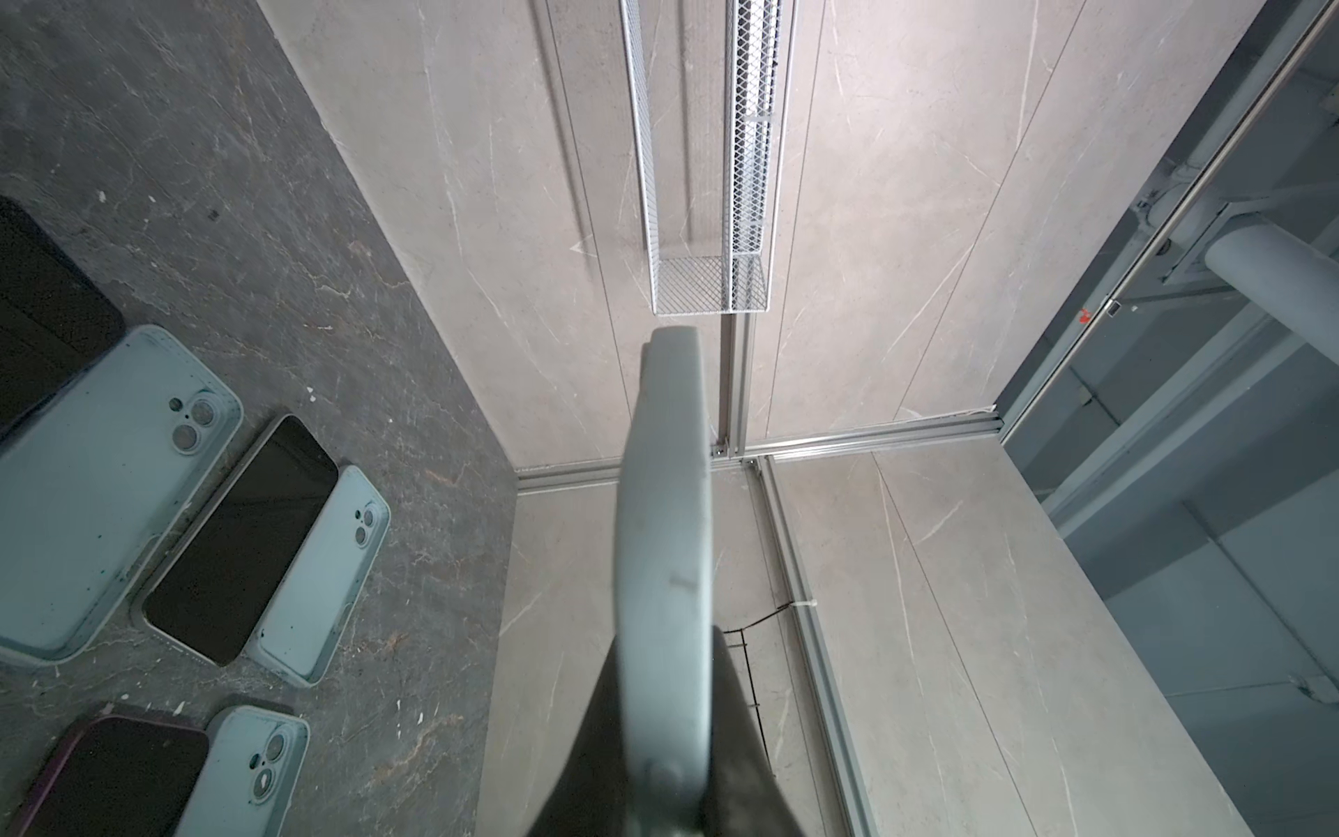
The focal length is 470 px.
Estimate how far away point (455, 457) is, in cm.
62.4
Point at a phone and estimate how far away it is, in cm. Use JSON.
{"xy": [211, 588], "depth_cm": 27.8}
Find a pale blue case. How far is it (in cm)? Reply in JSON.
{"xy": [295, 637], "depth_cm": 33.9}
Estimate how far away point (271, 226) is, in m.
0.361
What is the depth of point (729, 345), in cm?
72.5
